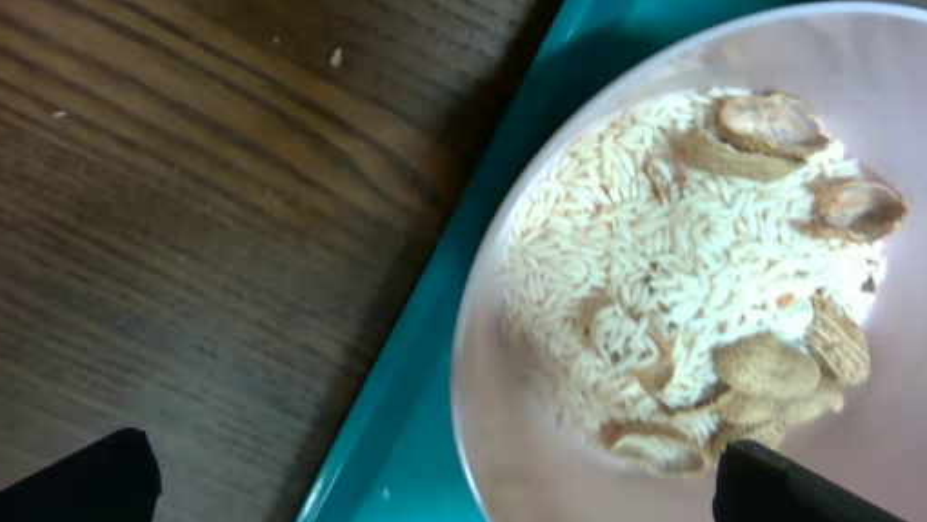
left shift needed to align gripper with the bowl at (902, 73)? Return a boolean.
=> False
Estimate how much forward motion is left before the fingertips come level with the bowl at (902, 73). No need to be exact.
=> The bowl at (902, 73) is 0.03 m ahead.
